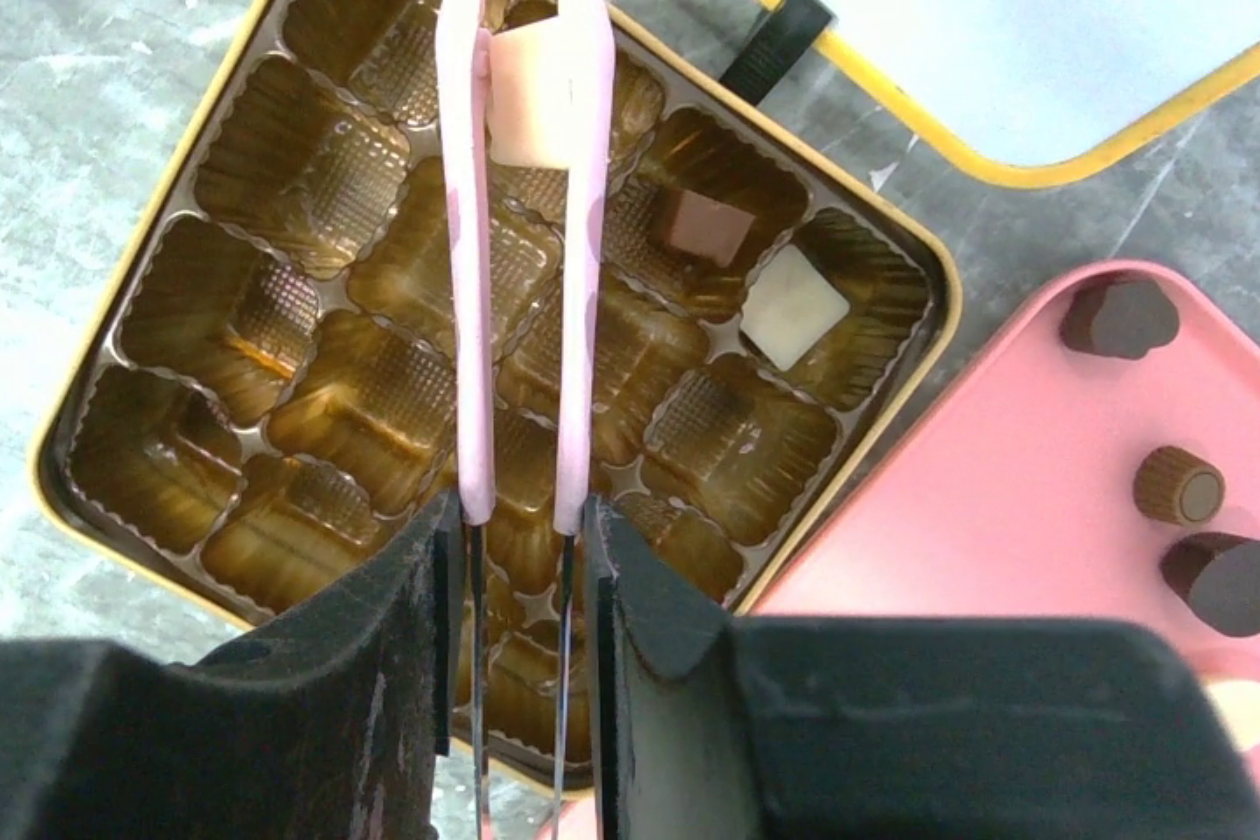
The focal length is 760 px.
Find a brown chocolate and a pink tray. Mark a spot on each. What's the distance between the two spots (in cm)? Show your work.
Brown chocolate: at (1224, 567), depth ≈ 24.0 cm
Pink tray: at (991, 525), depth ≈ 25.6 cm
Offset in the image plane ≈ 6.8 cm
Depth offset = 25.6 − 24.0 = 1.6 cm
Distance = √(offset in the image plane² + depth offset²) = √(6.8² + 1.6²) = 7.0 cm
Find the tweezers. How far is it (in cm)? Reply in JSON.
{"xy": [461, 44], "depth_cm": 12.7}
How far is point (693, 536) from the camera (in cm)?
22.8
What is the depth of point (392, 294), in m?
0.216
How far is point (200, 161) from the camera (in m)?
0.179
